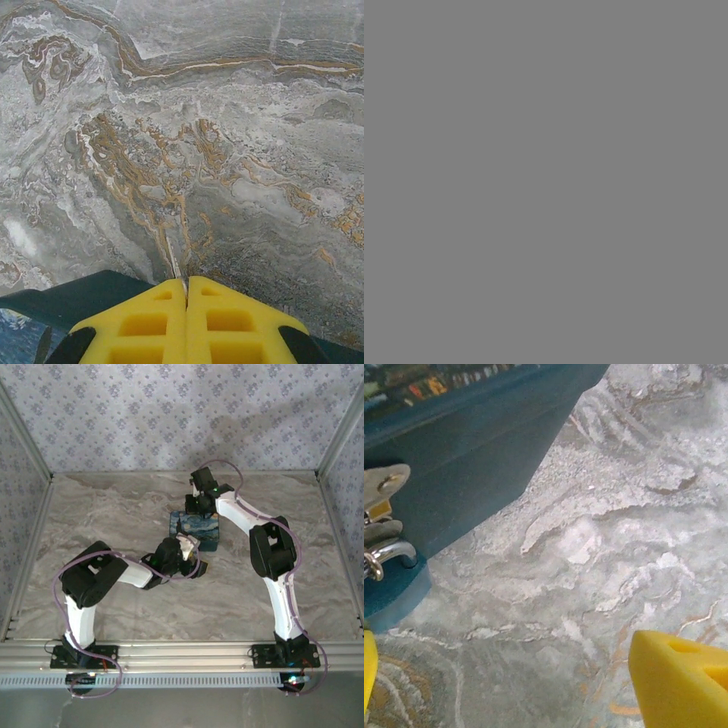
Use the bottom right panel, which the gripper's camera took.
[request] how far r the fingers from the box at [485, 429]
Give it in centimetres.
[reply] 5.9 cm
